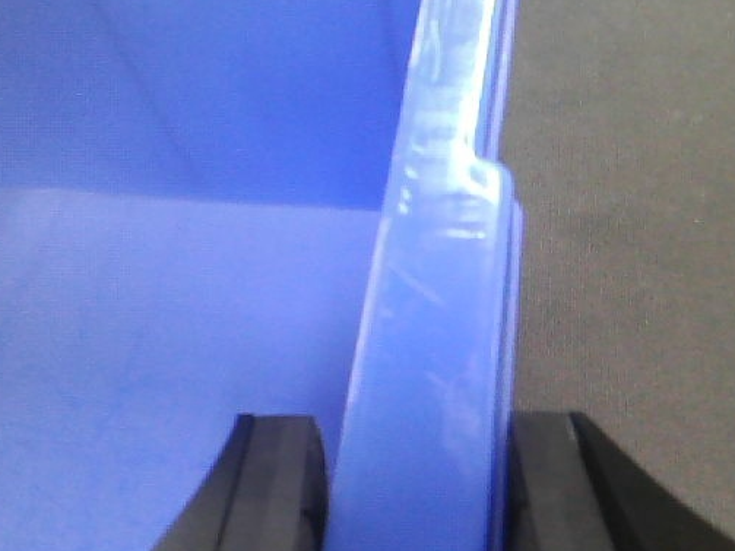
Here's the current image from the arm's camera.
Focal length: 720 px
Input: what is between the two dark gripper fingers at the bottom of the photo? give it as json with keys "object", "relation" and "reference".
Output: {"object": "shiny blue edge", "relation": "between", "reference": "dark gripper fingers"}
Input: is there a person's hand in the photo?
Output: no, there's no hand in view.
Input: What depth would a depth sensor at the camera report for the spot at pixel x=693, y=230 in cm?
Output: roughly 48.6 centimeters
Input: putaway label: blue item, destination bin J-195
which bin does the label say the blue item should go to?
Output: bin J-195
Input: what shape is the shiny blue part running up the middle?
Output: it's a long, narrow strip that runs nearly upright.
